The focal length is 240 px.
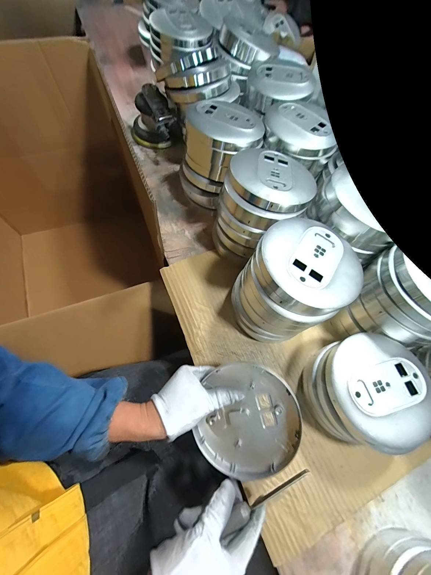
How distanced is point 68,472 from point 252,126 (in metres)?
0.556

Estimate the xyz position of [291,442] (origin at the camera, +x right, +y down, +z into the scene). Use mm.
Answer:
(94, 192, 293)

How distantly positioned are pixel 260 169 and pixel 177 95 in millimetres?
272

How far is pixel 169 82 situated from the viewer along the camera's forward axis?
1.498 feet

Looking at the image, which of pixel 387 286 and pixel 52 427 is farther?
pixel 387 286

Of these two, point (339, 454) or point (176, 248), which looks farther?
point (176, 248)

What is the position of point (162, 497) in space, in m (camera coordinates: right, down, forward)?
(-0.079, 0.312, 0.352)

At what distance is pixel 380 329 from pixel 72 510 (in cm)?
42.7

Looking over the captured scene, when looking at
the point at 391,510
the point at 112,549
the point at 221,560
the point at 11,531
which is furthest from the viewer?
the point at 391,510

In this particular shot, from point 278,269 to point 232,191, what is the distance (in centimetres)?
14.6

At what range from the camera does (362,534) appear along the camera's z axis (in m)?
0.314

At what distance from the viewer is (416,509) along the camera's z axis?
328 millimetres

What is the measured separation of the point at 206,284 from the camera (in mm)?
436

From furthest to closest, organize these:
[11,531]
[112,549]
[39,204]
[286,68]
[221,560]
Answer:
[39,204]
[286,68]
[112,549]
[221,560]
[11,531]

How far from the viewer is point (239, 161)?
1.172 feet

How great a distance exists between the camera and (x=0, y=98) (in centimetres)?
54.3

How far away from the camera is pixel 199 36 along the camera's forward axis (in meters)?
0.526

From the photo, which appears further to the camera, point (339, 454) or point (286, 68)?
point (286, 68)

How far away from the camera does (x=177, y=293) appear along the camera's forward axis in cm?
42.3

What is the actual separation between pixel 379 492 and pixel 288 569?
15.7cm

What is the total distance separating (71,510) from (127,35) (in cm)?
125.3

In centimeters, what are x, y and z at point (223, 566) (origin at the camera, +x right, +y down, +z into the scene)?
(0.8, 27.7, 23.6)

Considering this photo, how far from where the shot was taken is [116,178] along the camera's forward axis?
2.635 ft
